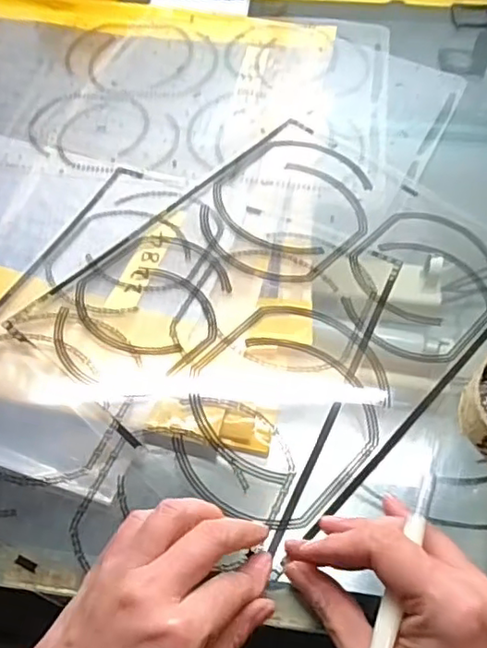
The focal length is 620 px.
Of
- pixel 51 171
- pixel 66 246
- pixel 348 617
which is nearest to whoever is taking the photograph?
pixel 348 617

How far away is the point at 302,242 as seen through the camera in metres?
0.450

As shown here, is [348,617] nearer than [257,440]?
Yes

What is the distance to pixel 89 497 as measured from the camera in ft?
1.064

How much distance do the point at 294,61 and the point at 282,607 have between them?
0.467 metres

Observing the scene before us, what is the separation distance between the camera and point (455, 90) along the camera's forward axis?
1.852ft

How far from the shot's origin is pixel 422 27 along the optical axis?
2.299 ft

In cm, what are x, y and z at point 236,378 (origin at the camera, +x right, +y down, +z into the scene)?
(-0.5, 3.4, 37.3)

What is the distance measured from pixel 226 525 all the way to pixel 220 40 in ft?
1.562

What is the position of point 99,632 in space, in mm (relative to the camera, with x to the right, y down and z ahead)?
(-61, 131, 246)

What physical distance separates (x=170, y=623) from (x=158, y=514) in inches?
2.05

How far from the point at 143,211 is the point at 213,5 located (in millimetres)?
306

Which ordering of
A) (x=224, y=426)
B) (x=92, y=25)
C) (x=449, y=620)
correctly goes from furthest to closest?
(x=92, y=25) > (x=224, y=426) > (x=449, y=620)

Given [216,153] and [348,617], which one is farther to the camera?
[216,153]

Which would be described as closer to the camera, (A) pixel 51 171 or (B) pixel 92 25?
(A) pixel 51 171

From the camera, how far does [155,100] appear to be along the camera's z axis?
0.551 metres

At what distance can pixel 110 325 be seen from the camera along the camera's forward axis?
0.389 meters

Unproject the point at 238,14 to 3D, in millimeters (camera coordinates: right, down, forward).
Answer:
(-8, -305, 649)

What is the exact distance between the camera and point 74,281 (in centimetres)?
41.1

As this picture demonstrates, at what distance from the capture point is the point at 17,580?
0.306 metres

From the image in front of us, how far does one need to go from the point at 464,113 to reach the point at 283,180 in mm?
336

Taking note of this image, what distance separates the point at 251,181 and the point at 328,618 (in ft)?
1.045

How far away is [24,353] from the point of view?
0.371m
